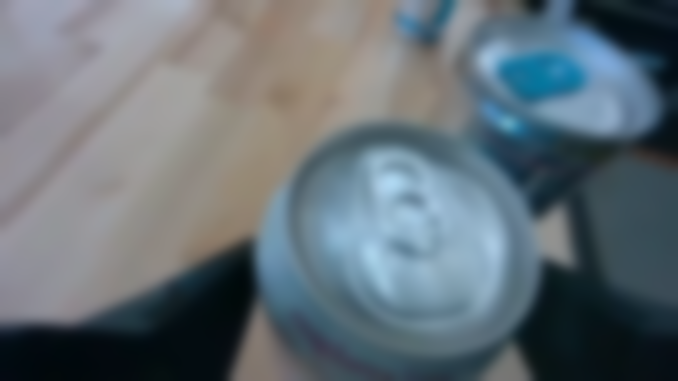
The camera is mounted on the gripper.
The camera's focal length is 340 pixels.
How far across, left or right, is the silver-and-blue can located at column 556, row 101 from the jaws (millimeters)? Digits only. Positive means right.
45
